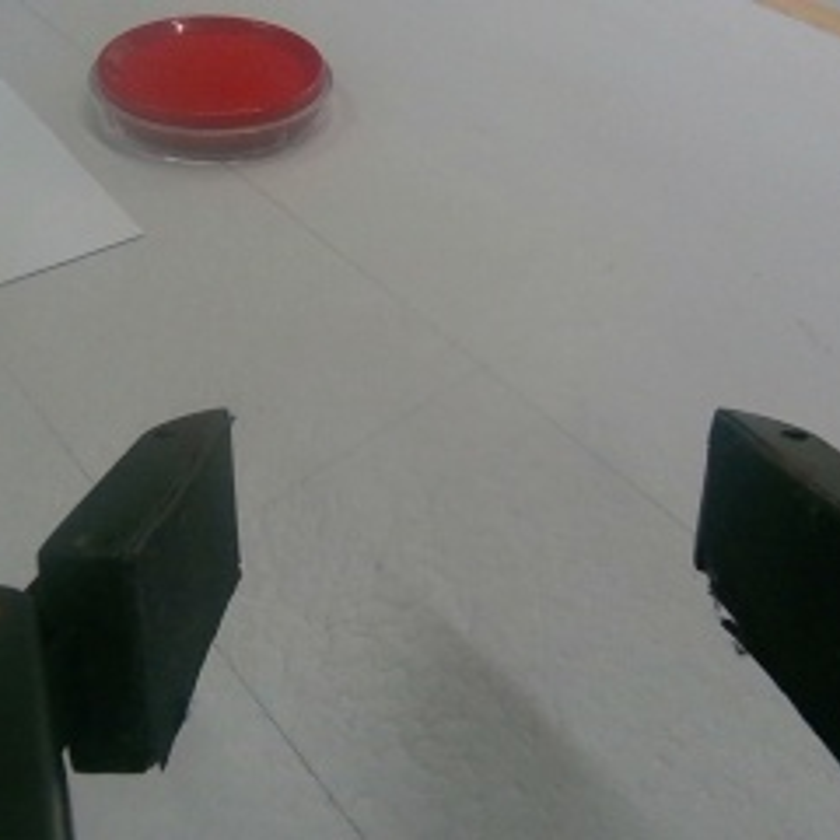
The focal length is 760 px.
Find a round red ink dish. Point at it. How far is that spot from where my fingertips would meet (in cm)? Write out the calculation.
Where the fingertips would meet: at (461, 463), depth ~ 11.2 cm
Round red ink dish: at (208, 78), depth ~ 25.4 cm
Forward = object depth - fingertip depth = 25.4 - 11.2 = 14.2 cm
Right of the fingertips ~ -7.3 cm
Down from the fingertips ~ -12.0 cm
Total distance = sqrt(forward**2 + right**2 + down**2) = sqrt(14.2**2 + (-7.3)**2 + (-12.0)**2) = 20.0 cm
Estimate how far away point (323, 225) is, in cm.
22.6
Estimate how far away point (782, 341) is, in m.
0.211
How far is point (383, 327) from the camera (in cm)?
20.0
